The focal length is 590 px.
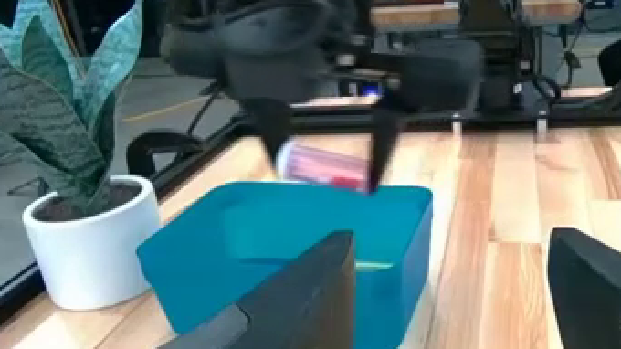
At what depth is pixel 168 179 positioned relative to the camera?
2.304 ft

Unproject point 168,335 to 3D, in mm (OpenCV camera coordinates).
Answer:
(-96, 112, 436)

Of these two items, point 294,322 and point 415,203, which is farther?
point 415,203

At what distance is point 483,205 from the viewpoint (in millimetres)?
549

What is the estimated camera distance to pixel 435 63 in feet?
1.035

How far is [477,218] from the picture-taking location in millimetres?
526

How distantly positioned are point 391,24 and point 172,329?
161.7 cm

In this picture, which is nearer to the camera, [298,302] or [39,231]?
[298,302]

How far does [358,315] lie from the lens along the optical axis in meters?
0.358

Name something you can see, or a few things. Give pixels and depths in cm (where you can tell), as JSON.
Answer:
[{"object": "green plant", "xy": [90, 231], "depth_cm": 46.8}, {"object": "pink bottle", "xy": [327, 163], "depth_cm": 40.8}, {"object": "basket", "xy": [273, 267]}]

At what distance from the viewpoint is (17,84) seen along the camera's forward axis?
403 mm

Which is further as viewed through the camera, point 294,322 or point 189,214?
point 189,214

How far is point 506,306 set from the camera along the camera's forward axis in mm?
400

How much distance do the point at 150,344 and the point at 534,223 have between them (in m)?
0.321

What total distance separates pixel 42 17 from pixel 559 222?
43.6 centimetres

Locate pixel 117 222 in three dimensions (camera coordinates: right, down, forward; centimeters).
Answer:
(-14.3, 3.6, 47.7)

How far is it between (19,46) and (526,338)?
373 millimetres

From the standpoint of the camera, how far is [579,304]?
86mm
